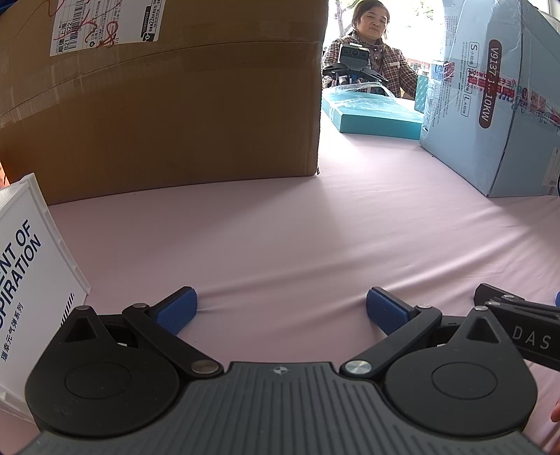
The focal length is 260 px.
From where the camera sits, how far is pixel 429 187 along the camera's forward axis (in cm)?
26.7

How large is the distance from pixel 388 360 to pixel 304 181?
8.73 inches

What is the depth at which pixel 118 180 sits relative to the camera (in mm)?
240

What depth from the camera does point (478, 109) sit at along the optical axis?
0.230 meters

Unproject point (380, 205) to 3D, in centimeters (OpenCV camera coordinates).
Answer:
(9.3, -2.1, 23.4)

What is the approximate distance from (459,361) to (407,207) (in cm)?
20.3

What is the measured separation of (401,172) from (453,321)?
0.256 metres

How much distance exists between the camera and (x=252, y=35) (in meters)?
0.173

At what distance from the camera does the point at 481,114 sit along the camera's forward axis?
0.230m

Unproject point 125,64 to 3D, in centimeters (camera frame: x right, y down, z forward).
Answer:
(-13.8, -14.6, 16.8)

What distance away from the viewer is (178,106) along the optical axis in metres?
0.205

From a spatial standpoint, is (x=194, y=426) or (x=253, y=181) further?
(x=253, y=181)

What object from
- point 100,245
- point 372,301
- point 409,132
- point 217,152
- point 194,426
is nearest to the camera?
point 194,426

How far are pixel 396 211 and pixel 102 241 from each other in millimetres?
265

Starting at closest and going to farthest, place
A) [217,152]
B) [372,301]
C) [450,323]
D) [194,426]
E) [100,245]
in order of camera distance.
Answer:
[194,426]
[450,323]
[372,301]
[100,245]
[217,152]

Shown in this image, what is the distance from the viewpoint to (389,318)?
0.112m

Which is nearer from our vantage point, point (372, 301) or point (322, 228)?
point (372, 301)

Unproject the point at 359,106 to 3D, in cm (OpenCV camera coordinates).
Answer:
(14.9, -23.2, 44.8)

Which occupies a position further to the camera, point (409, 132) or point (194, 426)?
point (409, 132)

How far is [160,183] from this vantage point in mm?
253

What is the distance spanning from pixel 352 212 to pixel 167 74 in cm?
20.4

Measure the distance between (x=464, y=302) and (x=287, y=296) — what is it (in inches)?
4.87

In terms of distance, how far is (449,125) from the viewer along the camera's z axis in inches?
11.51
